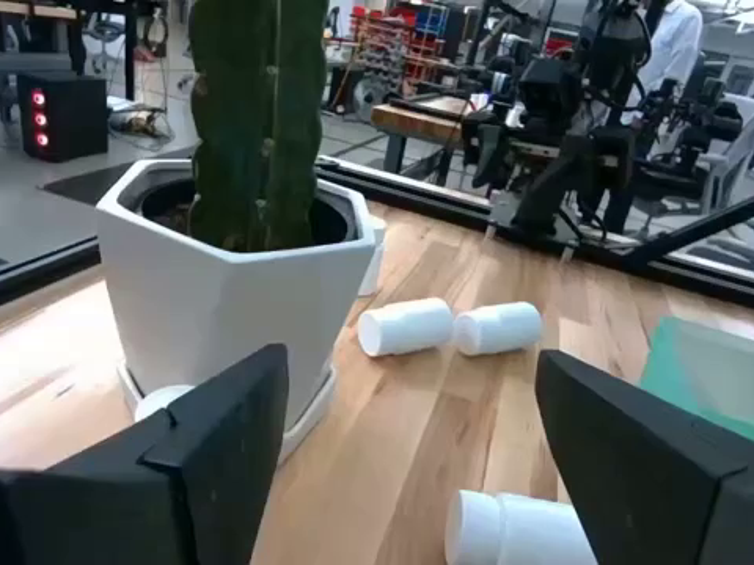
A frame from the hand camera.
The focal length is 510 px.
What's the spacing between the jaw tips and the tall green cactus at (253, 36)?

16.6 cm

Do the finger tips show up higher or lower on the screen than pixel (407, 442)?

higher

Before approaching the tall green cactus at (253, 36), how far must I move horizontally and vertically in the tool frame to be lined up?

left by 6.0 cm, up by 8.1 cm

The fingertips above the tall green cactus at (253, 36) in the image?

no

